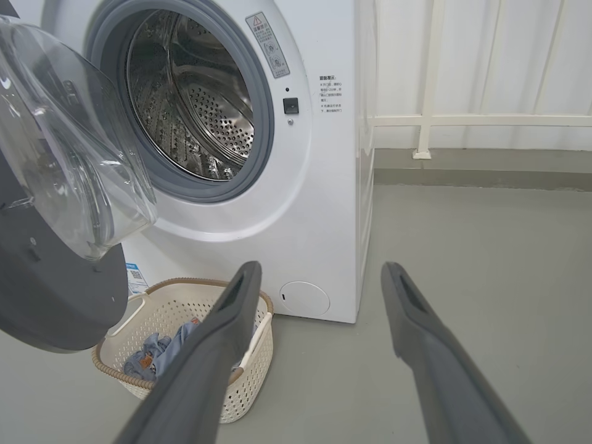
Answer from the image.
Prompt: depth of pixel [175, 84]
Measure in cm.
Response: around 78.8 cm

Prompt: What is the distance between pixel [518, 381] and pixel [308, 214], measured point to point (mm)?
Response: around 461 mm

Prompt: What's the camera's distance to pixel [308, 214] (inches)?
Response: around 20.0 in

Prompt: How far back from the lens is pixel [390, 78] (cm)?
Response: around 114.2 cm

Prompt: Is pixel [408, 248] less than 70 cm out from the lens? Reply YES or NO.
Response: NO

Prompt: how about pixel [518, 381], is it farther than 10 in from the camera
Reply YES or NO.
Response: YES

